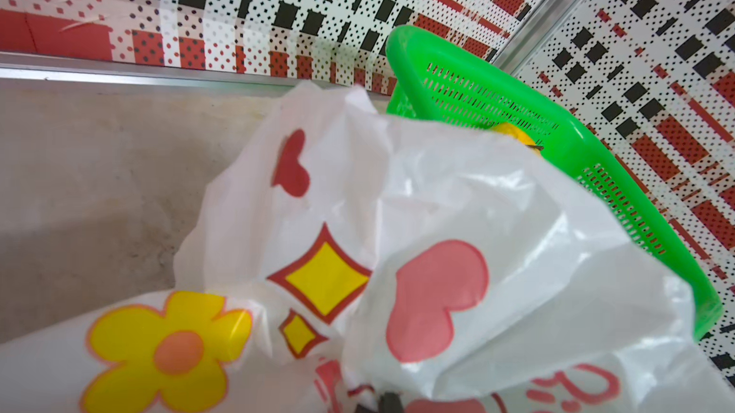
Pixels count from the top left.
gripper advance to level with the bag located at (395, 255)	0.6 inches
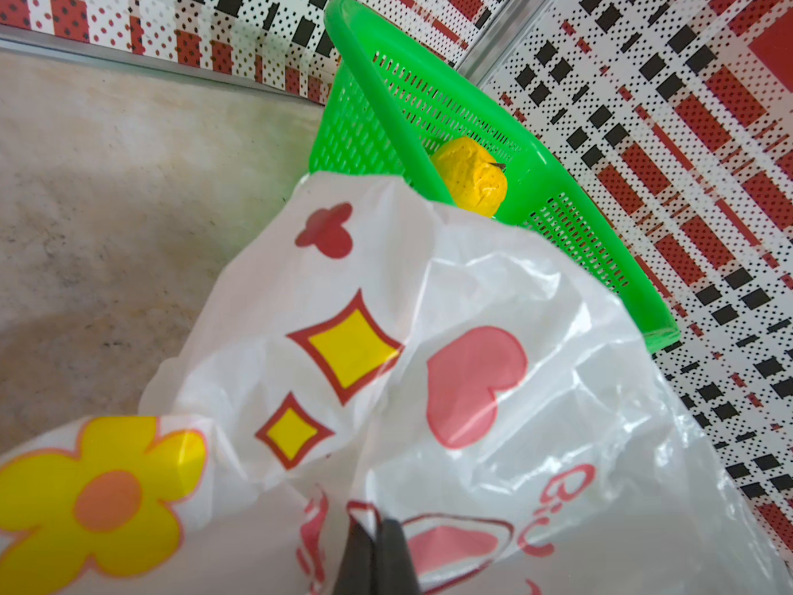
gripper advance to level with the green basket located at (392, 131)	5.7 inches
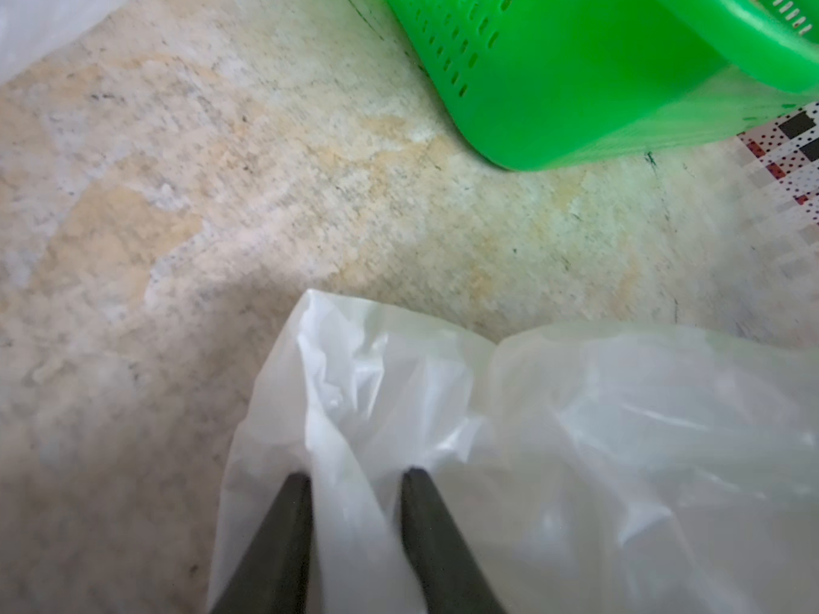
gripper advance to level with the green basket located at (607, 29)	3.1 inches
